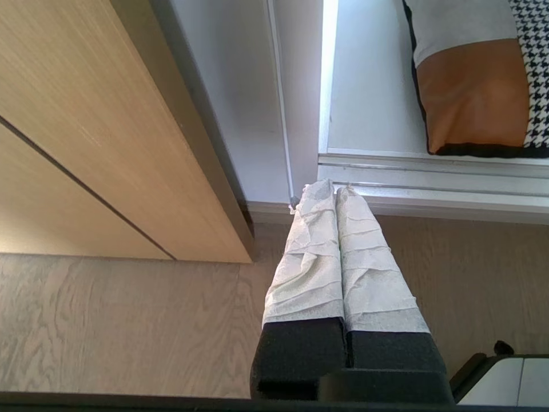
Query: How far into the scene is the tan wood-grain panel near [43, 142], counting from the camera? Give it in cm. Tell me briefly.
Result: I'd estimate 36.3 cm.
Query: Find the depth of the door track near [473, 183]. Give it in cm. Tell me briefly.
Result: Roughly 71.6 cm.
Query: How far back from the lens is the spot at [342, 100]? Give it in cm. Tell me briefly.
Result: 81.0 cm from the camera.
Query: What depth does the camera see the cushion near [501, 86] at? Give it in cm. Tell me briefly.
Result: Its depth is about 63.9 cm.
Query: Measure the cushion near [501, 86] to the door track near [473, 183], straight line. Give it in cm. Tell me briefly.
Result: Roughly 18.5 cm.
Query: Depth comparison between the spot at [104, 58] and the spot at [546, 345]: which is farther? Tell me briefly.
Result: The spot at [546, 345] is the farther one.
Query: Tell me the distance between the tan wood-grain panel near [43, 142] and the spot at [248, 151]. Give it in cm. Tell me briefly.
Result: They're about 27.2 cm apart.
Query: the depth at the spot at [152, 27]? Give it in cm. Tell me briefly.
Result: It's roughly 26.6 cm from the lens.
